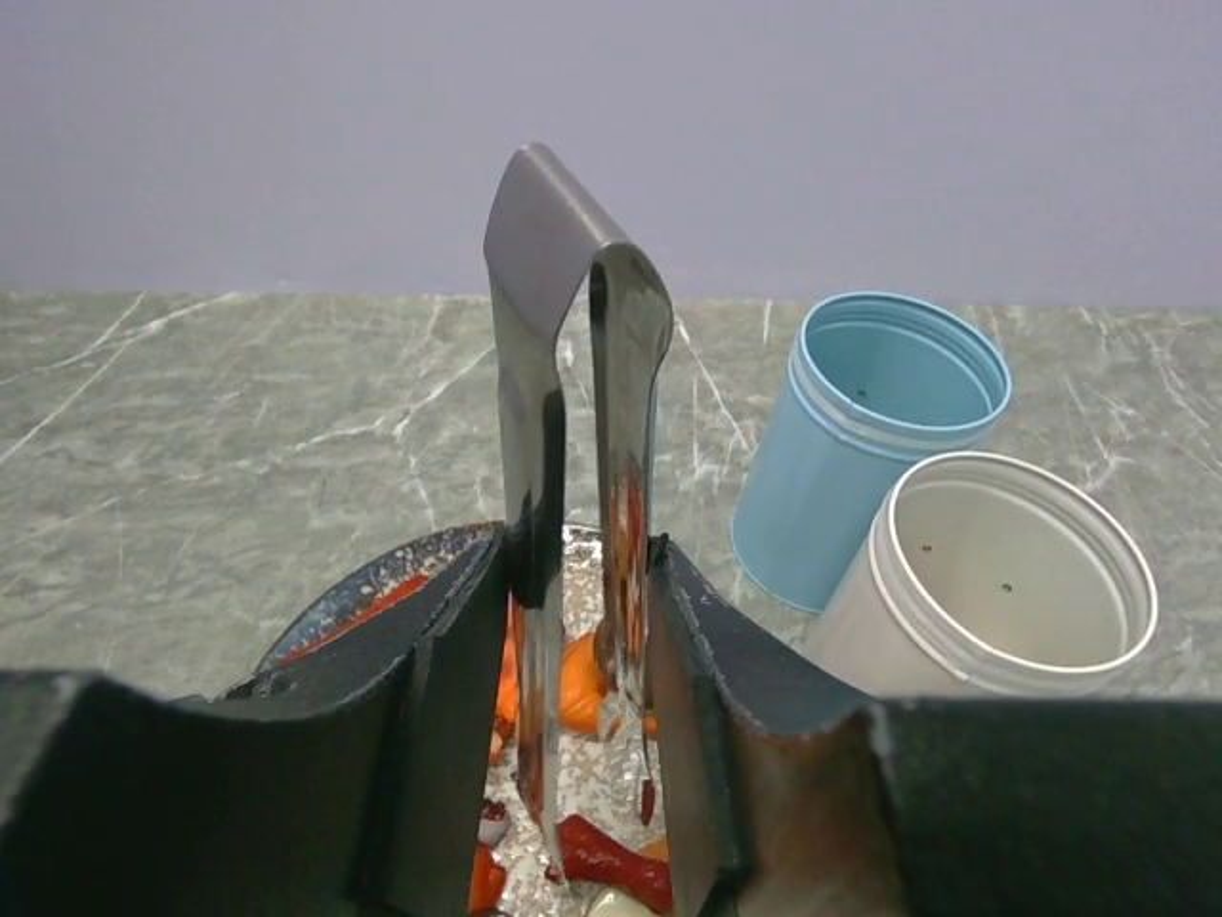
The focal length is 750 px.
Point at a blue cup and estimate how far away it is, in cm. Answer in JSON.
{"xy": [892, 383], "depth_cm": 43.0}
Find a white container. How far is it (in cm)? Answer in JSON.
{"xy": [995, 581], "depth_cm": 36.7}
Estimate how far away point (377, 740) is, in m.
0.067
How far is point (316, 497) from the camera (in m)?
0.463
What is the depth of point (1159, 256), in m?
0.671
